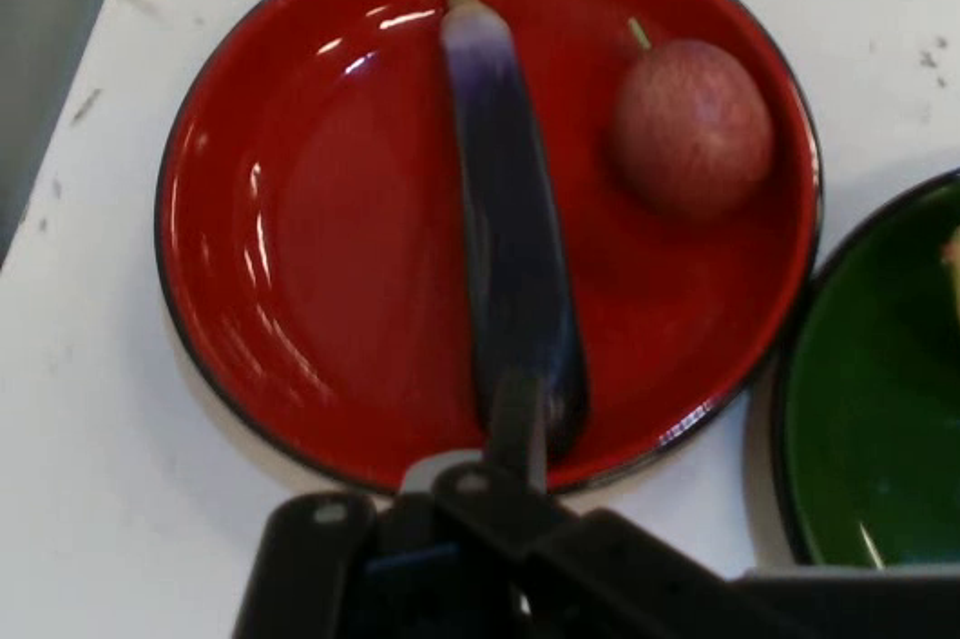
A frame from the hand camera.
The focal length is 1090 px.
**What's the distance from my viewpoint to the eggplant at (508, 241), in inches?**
15.1 in

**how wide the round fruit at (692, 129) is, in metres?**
0.057 m

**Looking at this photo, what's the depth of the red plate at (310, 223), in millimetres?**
431 mm

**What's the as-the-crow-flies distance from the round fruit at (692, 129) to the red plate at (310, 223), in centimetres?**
15.7 cm

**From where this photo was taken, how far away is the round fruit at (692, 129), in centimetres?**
38.1 cm

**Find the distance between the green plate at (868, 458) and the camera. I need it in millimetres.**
376 mm

